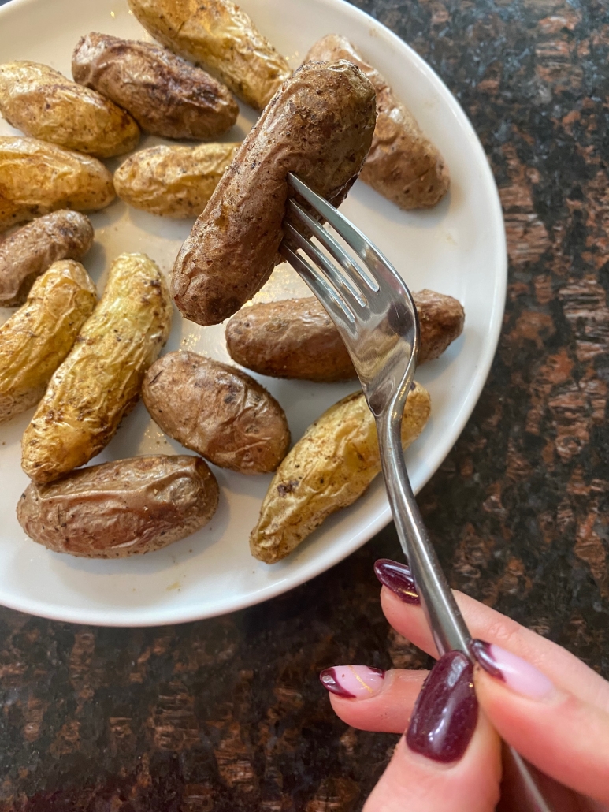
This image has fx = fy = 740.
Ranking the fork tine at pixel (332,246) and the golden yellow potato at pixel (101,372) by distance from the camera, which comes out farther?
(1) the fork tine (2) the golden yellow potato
2

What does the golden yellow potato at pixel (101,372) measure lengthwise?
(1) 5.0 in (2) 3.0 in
2

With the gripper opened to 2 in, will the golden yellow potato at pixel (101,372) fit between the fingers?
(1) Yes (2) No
1

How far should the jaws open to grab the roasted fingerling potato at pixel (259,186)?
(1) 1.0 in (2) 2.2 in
1

